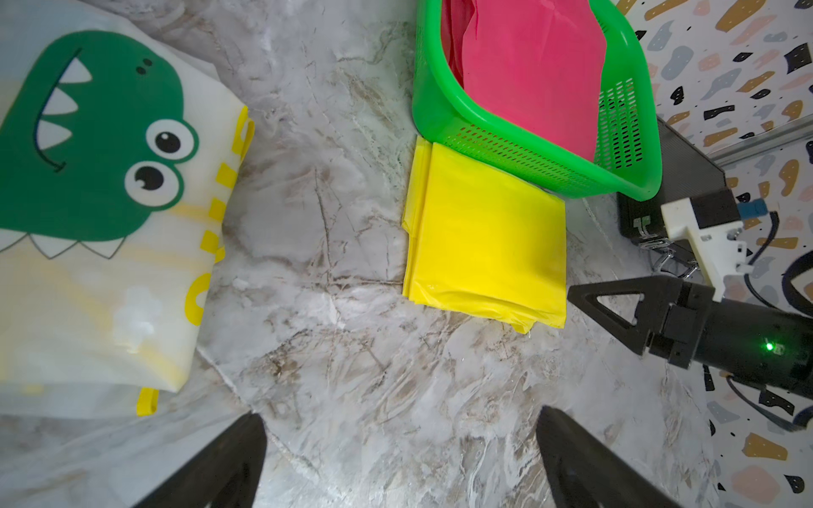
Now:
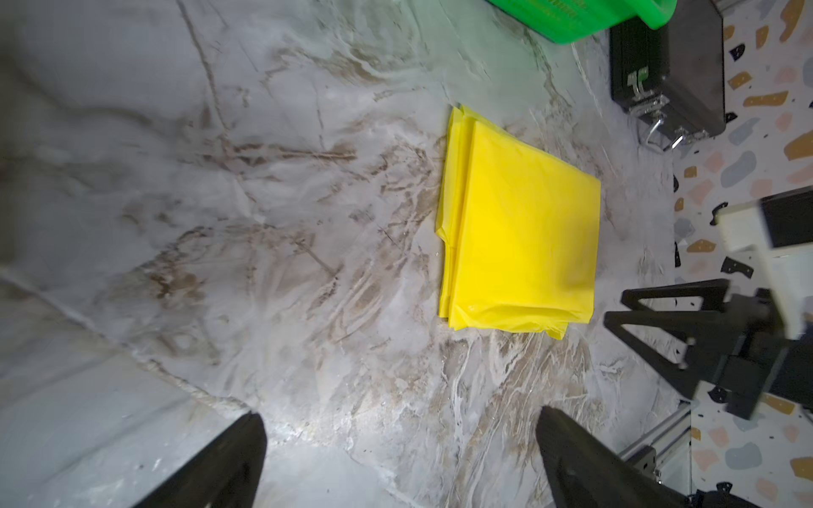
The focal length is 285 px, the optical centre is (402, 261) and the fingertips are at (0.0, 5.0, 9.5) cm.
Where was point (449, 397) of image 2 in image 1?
[465, 490]
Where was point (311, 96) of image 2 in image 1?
[384, 244]
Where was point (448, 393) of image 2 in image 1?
[464, 485]
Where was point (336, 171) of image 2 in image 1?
[394, 293]
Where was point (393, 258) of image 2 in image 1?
[428, 360]
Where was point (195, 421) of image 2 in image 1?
[277, 470]
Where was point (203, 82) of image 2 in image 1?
[323, 239]
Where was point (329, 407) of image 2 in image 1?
[367, 479]
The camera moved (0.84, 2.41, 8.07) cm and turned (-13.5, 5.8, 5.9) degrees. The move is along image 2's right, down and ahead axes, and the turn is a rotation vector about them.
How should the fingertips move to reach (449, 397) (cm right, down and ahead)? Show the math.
Match in image 1: (465, 490)
Lens distortion: small
Corrected for the turn = (465, 490) rotated by (13.5, -5.8, -5.9) degrees = (445, 388)
Shift in y = 388 - 397 = -9 px, too small to triangulate
Depth by eye: about 24.7 cm
Right of the camera: about 4.1 cm
Down from the camera: about 11.0 cm
Offset = (right, down, depth) - fingertips = (4.1, 11.0, 24.7) - (0.0, 5.0, 9.5) = (4.1, 6.0, 15.2) cm
Between the fingers? no
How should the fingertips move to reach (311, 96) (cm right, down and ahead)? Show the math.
Match in image 1: (384, 244)
Lens distortion: small, but non-square pixels can throw off triangulation
Depth by eye: about 18.7 cm
Right of the camera: about -5.9 cm
Down from the camera: about -10.1 cm
Offset = (right, down, depth) - fingertips = (-5.9, -10.1, 18.7) - (0.0, 5.0, 9.5) = (-5.9, -15.1, 9.2) cm
Between the fingers? no
